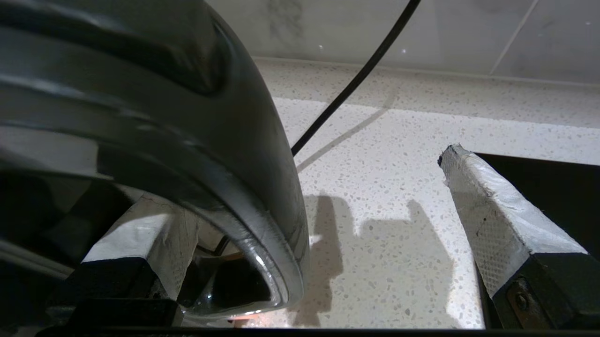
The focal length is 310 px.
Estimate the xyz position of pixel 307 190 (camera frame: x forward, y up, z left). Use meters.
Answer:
(0.298, -0.017, -0.007)

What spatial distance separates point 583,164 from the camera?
29.8 cm

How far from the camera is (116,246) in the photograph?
78mm

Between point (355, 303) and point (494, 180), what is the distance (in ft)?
0.58

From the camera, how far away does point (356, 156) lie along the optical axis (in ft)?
1.04

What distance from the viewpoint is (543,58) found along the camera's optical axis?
0.29 metres

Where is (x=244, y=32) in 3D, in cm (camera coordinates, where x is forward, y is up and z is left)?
(31.2, 14.6, 5.7)

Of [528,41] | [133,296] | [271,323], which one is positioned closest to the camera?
[133,296]

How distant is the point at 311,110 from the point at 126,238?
29.8 centimetres

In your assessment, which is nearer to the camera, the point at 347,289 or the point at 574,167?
the point at 347,289

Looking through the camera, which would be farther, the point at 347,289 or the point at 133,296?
the point at 347,289

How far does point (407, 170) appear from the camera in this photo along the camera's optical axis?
0.30m

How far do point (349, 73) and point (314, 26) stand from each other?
6.5cm

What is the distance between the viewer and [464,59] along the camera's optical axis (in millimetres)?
296

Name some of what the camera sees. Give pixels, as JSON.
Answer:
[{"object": "curved black handle", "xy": [210, 140]}]

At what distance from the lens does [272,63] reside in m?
0.34

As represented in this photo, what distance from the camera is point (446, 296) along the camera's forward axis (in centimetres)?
24.0

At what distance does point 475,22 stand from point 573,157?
0.17 m
